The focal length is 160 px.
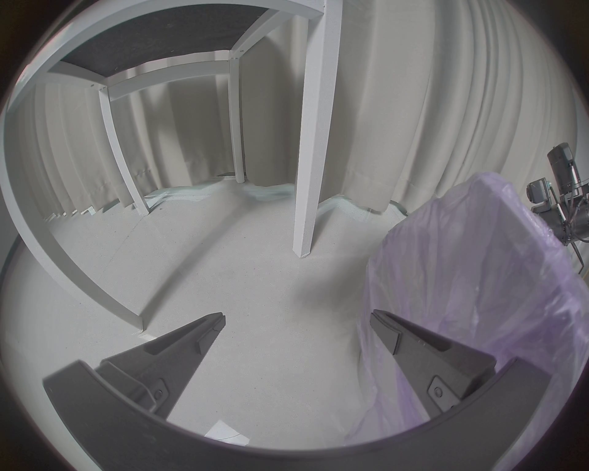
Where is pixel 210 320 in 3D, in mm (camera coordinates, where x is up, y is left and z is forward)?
(-48, 48, 78)

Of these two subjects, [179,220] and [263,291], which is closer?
[263,291]

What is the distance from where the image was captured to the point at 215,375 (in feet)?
0.51

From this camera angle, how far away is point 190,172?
0.42 m

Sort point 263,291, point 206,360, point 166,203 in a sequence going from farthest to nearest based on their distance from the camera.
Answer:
1. point 166,203
2. point 263,291
3. point 206,360

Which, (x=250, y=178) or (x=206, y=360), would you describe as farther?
(x=250, y=178)

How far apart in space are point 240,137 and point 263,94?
0.489 feet

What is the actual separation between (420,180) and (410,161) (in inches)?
2.52

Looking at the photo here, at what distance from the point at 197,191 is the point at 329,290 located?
51.3 cm

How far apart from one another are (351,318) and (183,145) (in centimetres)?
58.8

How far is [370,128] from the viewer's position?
1.012 feet

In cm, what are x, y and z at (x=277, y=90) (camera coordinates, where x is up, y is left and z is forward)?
(34.1, 3.8, 28.7)

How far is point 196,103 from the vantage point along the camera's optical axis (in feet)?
1.04

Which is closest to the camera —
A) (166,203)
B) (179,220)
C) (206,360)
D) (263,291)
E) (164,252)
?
(206,360)

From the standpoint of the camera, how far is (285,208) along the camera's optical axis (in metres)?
0.43

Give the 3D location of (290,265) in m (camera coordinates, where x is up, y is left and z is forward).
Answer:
(-0.053, 0.007, 0.297)

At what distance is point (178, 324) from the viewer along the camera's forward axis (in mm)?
198

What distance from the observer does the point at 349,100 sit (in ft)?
0.88

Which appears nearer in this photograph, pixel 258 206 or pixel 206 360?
pixel 206 360

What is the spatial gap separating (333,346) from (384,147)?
0.41m

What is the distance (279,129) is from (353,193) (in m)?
0.27

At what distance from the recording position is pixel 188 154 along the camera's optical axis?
390 mm

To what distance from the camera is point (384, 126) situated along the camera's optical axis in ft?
0.93
